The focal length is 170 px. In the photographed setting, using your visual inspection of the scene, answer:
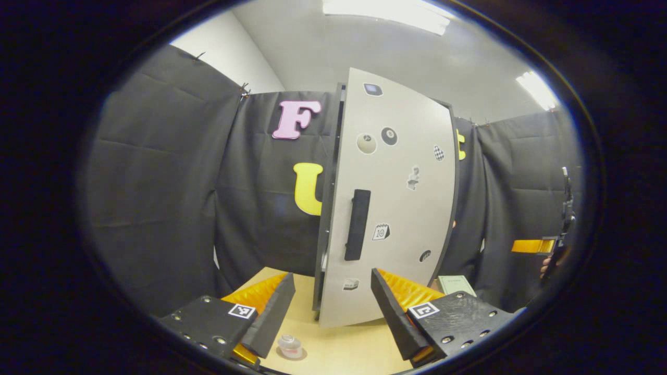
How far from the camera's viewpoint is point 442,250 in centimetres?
39.8

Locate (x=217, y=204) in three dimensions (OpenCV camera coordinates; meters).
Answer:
(-0.731, 0.100, 0.862)

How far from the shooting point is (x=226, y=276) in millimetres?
871

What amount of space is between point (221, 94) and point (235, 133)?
0.373 m

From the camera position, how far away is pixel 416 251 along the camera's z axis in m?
0.383

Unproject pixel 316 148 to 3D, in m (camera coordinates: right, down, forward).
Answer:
(-0.096, -0.279, 0.935)

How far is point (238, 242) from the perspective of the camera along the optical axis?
88.0cm

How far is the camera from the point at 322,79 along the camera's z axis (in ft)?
6.849

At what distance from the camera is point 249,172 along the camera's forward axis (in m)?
0.914

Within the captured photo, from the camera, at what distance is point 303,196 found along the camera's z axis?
0.903 metres

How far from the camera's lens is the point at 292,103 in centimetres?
95.8

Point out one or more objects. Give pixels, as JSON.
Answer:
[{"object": "worktop", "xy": [338, 353]}, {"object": "handle", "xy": [357, 224]}, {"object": "bottle", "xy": [291, 346]}, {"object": "door", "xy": [396, 208]}]

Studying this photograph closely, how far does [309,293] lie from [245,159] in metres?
0.949

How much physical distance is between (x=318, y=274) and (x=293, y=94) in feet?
3.981

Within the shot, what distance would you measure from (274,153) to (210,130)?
47.4cm

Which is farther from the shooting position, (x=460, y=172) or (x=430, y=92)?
(x=430, y=92)

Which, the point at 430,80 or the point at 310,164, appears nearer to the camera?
the point at 310,164

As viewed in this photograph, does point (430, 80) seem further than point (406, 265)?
Yes
